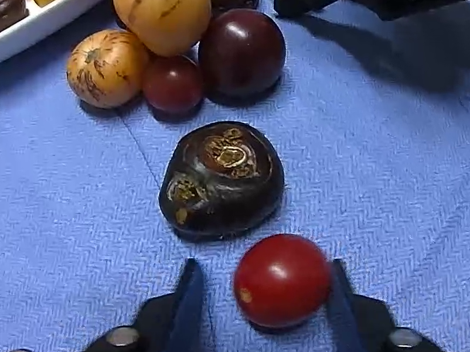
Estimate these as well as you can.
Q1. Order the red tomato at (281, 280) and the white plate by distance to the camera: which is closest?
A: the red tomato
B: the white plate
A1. A

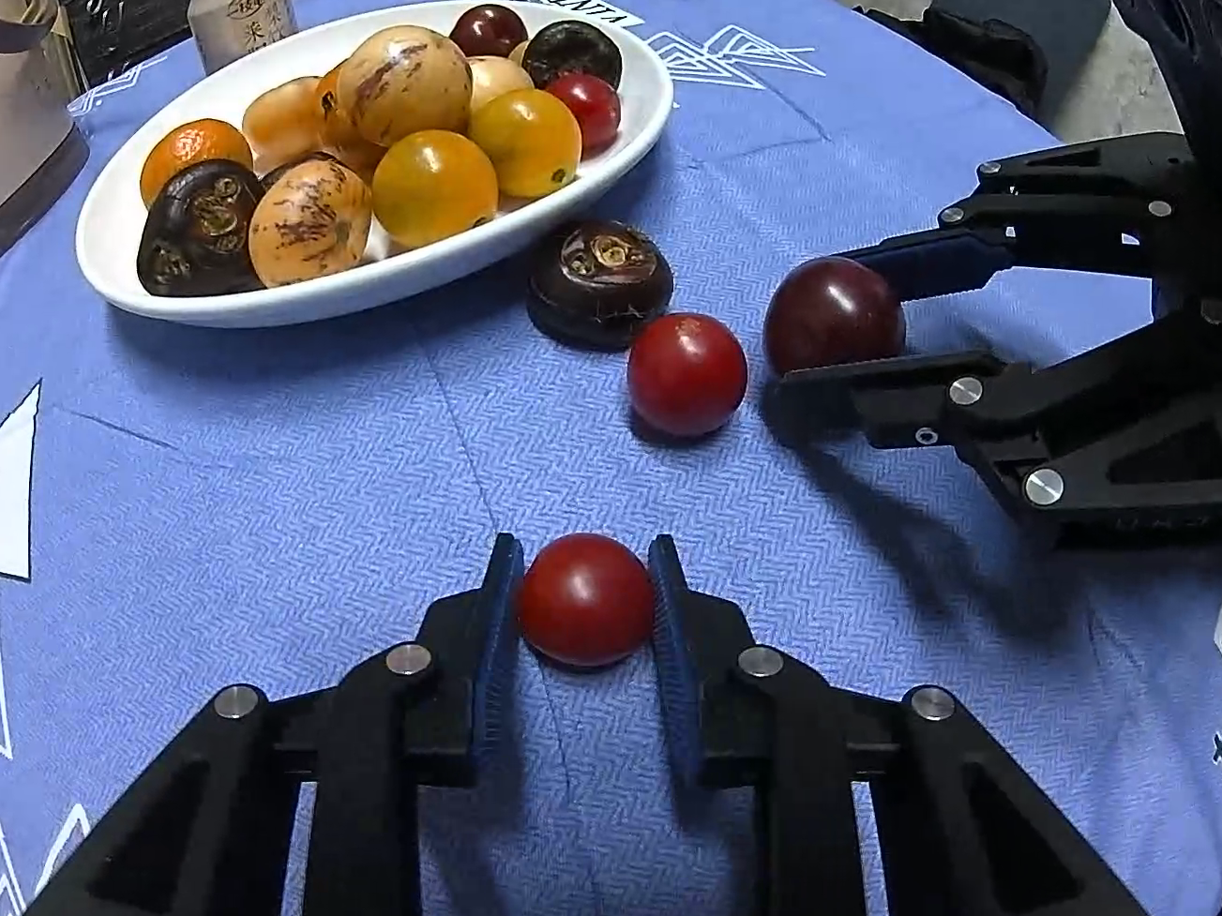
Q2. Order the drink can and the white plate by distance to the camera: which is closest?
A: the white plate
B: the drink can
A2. A

